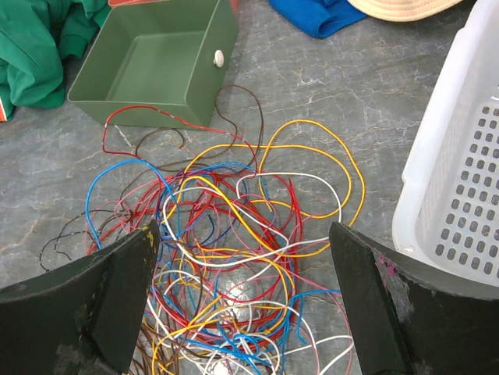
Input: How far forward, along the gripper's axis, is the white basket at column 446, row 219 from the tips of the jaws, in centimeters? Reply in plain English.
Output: Measured along the approach axis, the fingertips are short of the white basket at column 446, row 219 by 8.1 cm.
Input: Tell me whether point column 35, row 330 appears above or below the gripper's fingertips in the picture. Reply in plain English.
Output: Point column 35, row 330 appears below the gripper's fingertips in the picture.
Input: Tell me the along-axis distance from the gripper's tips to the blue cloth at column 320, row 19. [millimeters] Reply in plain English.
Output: To be level with the blue cloth at column 320, row 19, the gripper must still advance 352 mm.
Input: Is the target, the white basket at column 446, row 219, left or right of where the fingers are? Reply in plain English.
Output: Relative to the end effector, the white basket at column 446, row 219 falls on the right.
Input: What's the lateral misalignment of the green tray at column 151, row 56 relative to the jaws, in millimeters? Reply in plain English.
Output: Lining my fingers up with the green tray at column 151, row 56 takes a sideways move of 152 mm to the left.
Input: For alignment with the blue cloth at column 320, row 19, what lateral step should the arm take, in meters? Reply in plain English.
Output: The arm's lateral step to align the jaws with the blue cloth at column 320, row 19 is 0.101 m to the right.
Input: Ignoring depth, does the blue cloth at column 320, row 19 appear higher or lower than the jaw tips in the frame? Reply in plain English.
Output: In the frame, the blue cloth at column 320, row 19 appears higher than the jaw tips.
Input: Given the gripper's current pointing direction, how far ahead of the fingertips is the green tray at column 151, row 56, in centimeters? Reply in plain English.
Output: Moving straight along its axis, the tool tip reaches the level of the green tray at column 151, row 56 after 40.1 cm.
